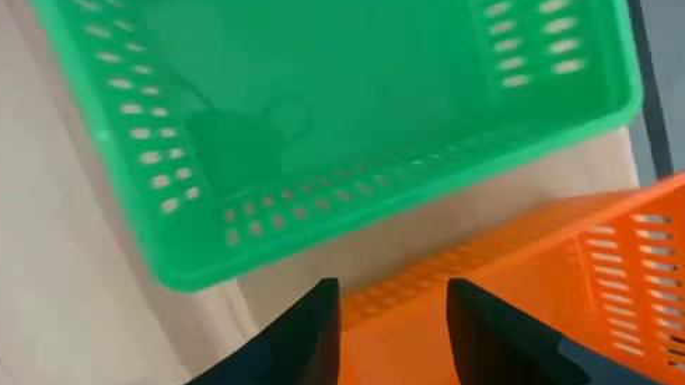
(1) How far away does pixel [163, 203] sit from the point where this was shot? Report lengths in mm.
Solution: 125
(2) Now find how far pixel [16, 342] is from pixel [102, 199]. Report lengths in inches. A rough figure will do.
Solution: 4
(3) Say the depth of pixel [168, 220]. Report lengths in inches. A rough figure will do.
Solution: 5
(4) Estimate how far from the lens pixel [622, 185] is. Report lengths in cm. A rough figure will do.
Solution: 22
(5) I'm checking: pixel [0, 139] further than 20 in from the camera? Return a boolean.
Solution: False
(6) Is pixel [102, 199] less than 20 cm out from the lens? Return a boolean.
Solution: False
